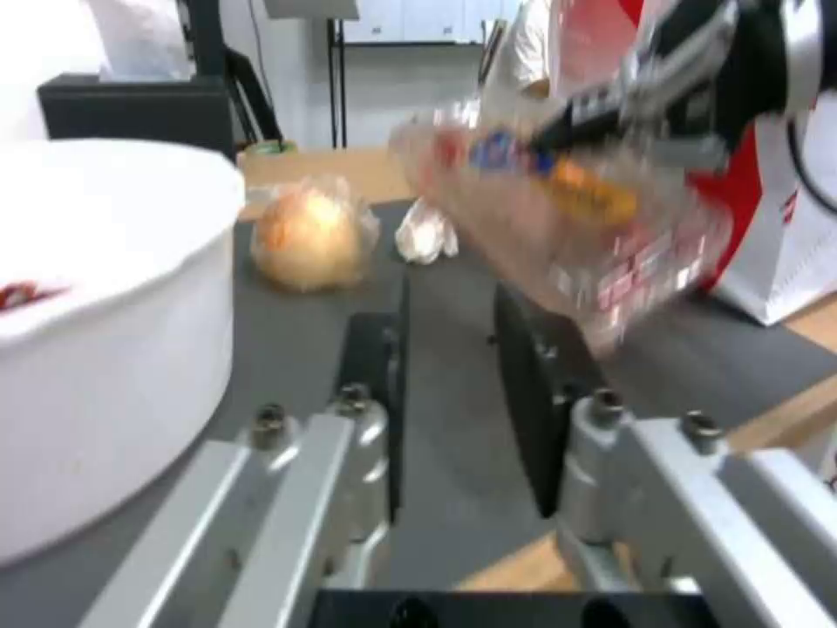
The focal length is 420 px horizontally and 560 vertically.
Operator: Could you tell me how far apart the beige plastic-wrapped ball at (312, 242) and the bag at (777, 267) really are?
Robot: Approximately 36.9 cm.
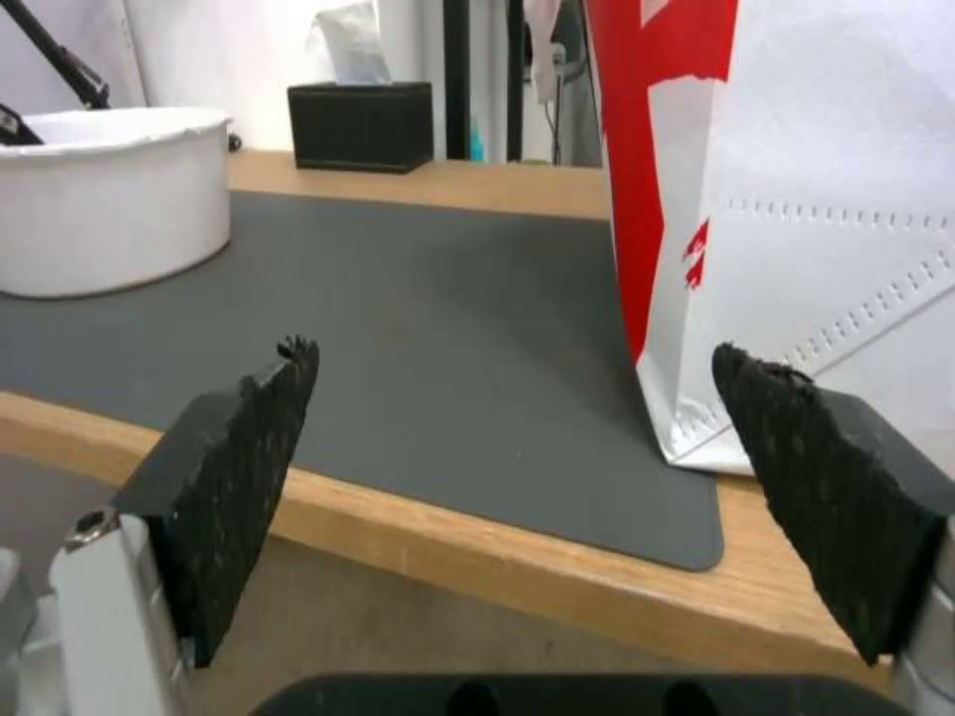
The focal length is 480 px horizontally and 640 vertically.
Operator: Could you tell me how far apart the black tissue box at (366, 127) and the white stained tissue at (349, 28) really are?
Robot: Approximately 10.9 cm.
